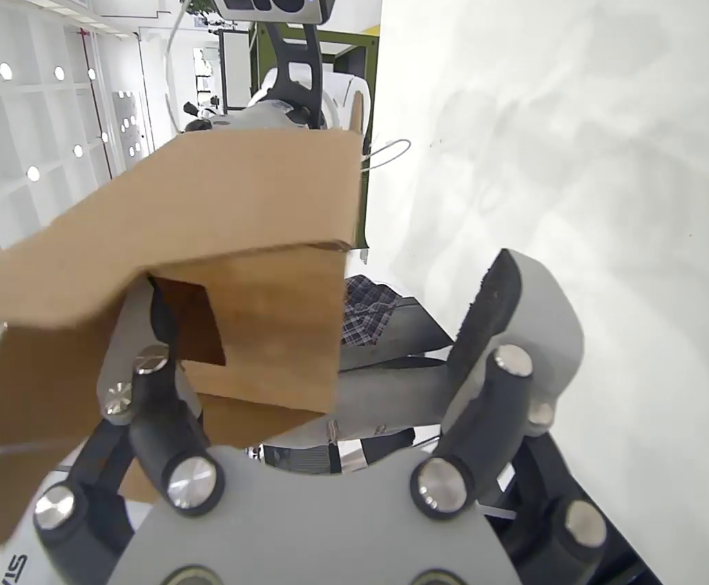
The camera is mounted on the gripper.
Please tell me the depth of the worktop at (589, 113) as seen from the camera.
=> about 254 mm
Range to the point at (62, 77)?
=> about 4444 mm
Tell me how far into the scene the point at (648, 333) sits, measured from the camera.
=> about 252 mm
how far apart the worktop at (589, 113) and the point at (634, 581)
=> about 750 mm
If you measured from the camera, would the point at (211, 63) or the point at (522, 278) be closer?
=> the point at (522, 278)
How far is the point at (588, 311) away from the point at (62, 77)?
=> about 7323 mm
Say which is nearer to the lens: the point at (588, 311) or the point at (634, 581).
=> the point at (588, 311)
